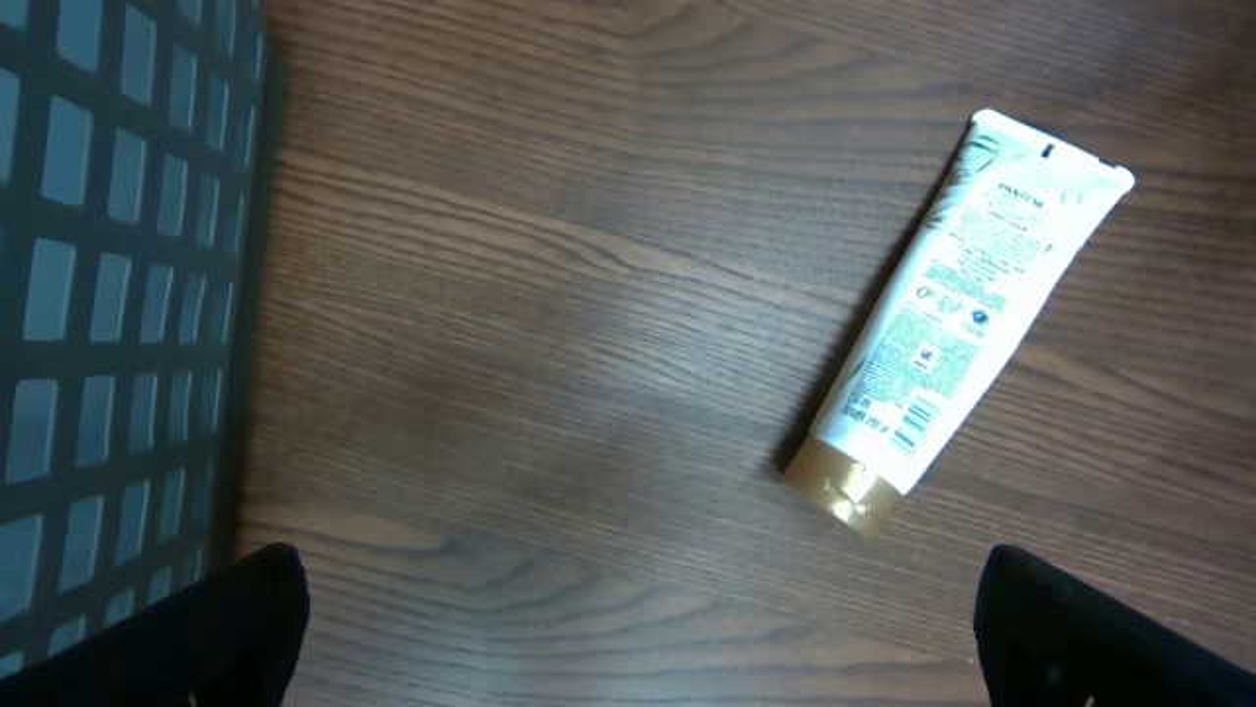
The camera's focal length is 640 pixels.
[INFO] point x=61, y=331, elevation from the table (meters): 0.14
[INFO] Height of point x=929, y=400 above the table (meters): 0.04
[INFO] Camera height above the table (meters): 0.31
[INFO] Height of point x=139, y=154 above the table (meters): 0.11
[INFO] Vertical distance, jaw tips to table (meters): 0.22
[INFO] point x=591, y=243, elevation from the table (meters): 0.00
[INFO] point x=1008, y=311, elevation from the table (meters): 0.04
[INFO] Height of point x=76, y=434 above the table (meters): 0.13
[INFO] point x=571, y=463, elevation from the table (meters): 0.00
